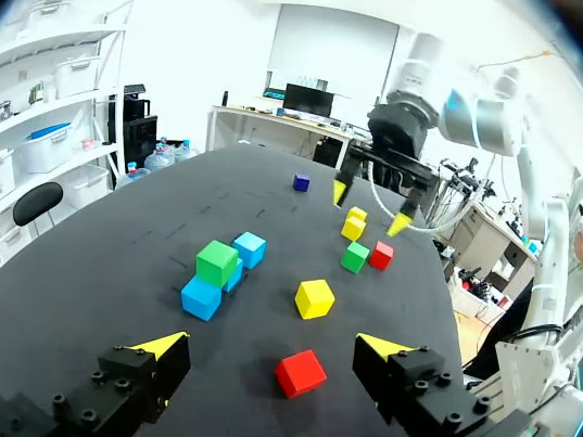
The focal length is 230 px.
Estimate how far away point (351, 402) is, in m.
0.172
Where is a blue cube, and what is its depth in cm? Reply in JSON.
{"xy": [201, 297], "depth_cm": 20.7}
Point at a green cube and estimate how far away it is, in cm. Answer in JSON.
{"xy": [215, 261], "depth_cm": 20.7}
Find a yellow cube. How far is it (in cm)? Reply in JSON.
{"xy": [315, 297], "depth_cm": 23.1}
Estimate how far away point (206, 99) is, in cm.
223.3
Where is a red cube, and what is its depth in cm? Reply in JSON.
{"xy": [300, 372], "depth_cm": 16.6}
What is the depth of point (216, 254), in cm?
21.4
